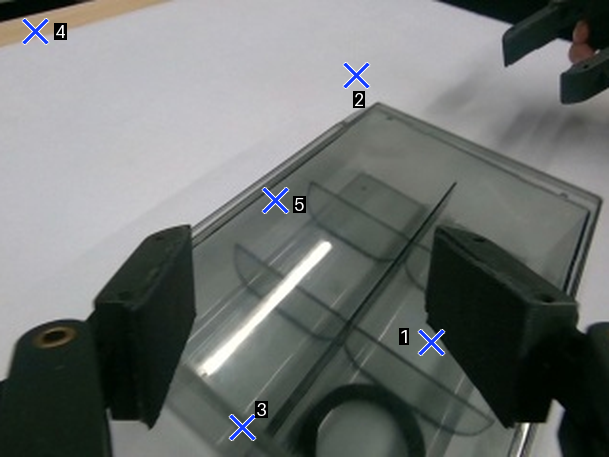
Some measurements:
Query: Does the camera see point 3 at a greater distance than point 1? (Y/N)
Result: N
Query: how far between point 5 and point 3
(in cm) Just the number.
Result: 9.9
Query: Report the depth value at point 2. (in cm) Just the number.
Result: 37.2
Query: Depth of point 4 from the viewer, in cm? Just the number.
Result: 39.1
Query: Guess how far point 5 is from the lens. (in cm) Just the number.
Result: 19.8
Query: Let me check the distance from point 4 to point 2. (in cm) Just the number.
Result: 32.1
